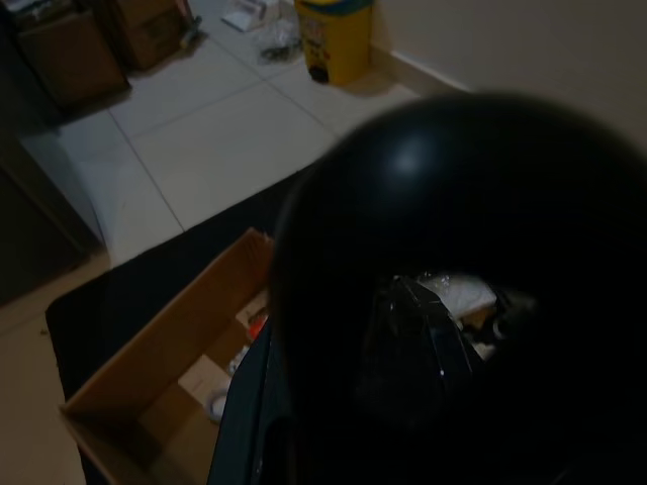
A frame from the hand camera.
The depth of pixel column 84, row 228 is 33.0 in.
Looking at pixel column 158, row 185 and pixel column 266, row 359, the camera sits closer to pixel column 266, row 359.
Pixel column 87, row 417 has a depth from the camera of 22.1 in.
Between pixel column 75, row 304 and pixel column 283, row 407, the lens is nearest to pixel column 283, row 407.
